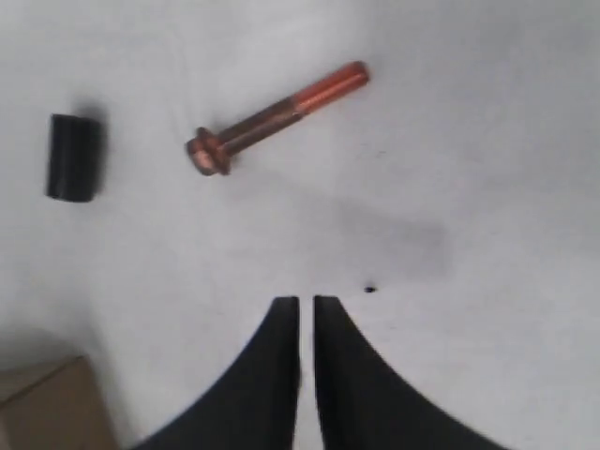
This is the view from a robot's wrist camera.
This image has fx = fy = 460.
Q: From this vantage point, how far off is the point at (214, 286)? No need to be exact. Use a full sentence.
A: The camera is separated from the point at (214, 286) by 20 centimeters.
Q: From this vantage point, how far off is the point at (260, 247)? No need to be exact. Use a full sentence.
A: The camera is separated from the point at (260, 247) by 20 centimeters.
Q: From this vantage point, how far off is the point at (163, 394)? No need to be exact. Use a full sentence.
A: The camera is separated from the point at (163, 394) by 21 centimeters.
